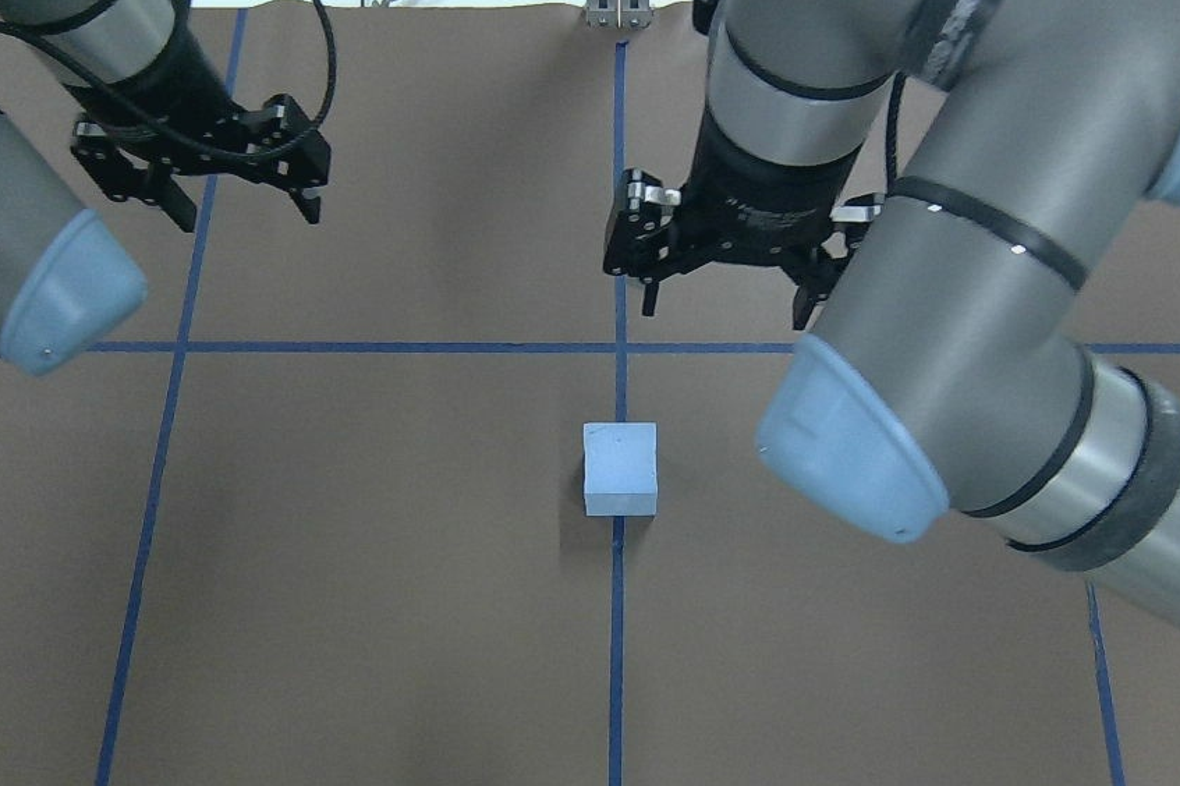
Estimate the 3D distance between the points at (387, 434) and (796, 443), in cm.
59.7
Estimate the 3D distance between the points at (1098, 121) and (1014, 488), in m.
0.123
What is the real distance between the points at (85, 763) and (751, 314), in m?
0.672
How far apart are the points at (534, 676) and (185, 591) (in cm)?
30.2
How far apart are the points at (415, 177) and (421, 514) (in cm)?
35.2
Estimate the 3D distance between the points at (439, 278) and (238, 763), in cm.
45.9
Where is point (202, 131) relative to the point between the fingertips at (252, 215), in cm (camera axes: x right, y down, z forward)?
1.9, -1.8, -12.1
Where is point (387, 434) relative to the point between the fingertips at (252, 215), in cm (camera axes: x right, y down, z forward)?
5.1, 15.0, 17.3
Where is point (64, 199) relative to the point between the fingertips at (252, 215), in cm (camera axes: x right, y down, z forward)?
0.4, 5.2, -23.3
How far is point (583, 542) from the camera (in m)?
0.830
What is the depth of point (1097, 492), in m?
0.346
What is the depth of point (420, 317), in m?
0.907
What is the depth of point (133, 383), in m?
0.885
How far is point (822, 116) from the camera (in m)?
0.391
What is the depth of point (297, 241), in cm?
93.7
